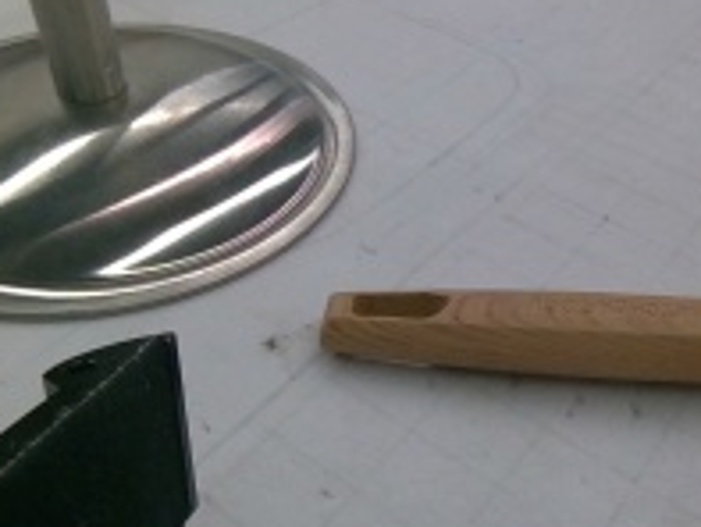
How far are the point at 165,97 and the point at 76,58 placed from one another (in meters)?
0.036

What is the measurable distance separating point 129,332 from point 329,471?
6.4cm

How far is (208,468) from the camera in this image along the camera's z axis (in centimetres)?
16.3

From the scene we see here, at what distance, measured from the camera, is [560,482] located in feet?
0.520

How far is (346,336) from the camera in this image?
184 millimetres

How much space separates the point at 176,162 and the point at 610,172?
135mm

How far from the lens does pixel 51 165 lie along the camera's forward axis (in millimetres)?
233

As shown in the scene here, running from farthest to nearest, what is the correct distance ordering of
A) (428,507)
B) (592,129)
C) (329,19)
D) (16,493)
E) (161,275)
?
1. (329,19)
2. (592,129)
3. (161,275)
4. (428,507)
5. (16,493)

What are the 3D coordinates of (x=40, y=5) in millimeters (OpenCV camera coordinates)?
(-78, -66, 219)

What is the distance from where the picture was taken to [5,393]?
180mm

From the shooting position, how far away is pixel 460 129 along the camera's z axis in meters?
0.264

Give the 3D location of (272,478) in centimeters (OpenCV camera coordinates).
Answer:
(-1.6, 4.5, 16.1)

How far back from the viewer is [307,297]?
20.4 centimetres

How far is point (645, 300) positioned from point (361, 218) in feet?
0.287

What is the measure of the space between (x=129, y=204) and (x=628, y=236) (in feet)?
0.465

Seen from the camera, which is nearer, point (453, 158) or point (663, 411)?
point (663, 411)

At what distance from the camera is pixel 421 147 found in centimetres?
25.7

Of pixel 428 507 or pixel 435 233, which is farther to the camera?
pixel 435 233

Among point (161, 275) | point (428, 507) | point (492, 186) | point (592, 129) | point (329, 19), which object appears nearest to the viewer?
point (428, 507)

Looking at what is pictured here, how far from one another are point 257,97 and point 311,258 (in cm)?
7.5

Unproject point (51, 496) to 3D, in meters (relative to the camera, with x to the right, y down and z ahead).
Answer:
(-0.026, 0.021, 0.073)

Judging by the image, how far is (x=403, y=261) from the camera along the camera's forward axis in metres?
0.214

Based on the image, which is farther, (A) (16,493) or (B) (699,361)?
(B) (699,361)
